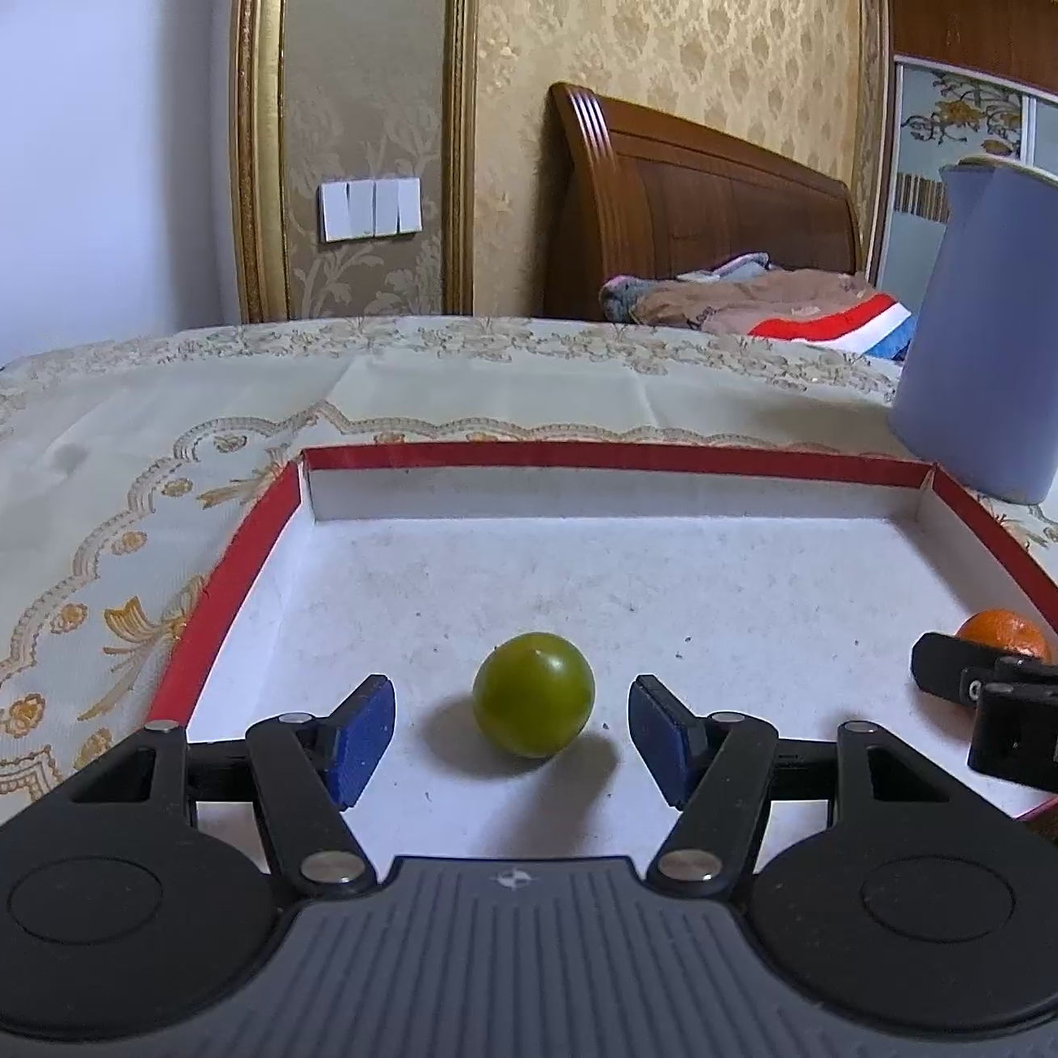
(1) With columns numbered from the right edge, is the column shift that would bring the orange at 1004,630 to the centre negative or positive? Return JSON.
Solution: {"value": "positive"}
(2) If the green fruit at 534,688 were turned to face toward the orange at 1004,630, which way would it face in the image, left or right? Return JSON.
Solution: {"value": "right"}
